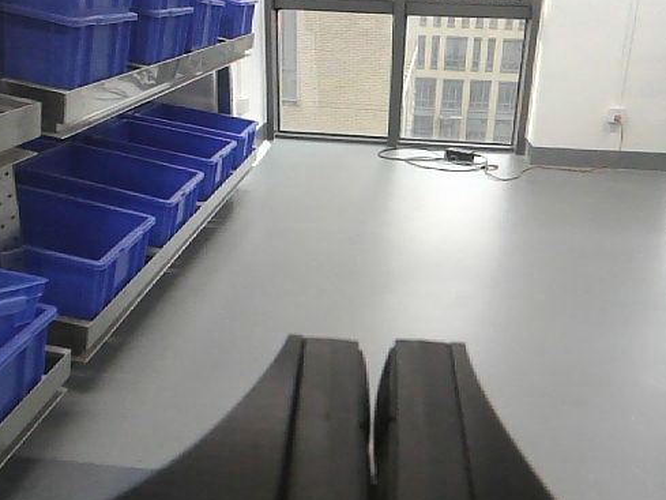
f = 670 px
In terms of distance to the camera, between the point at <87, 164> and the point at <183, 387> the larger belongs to the point at <87, 164>.
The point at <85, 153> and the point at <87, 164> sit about 0.04 m from each other.
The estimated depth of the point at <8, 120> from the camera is 1.24 m.
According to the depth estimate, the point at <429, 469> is 0.09 m from the camera.
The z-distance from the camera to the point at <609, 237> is 2.79 m.
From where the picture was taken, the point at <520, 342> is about 1.95 m away.
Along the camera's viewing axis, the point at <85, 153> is 2.25 m out.
